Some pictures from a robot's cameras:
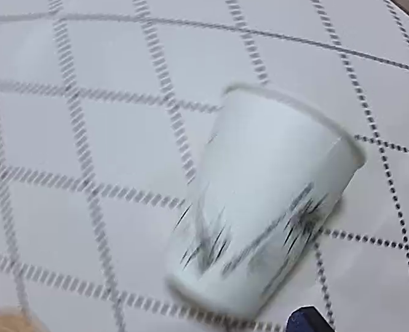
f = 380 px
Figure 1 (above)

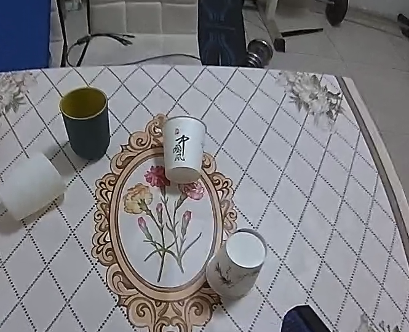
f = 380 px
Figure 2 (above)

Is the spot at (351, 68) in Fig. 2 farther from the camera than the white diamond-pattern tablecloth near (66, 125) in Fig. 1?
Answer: Yes
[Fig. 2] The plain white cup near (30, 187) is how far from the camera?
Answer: Around 18.3 in
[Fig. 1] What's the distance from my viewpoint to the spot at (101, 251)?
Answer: Around 9.2 in
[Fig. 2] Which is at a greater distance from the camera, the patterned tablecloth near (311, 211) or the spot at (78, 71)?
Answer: The spot at (78, 71)
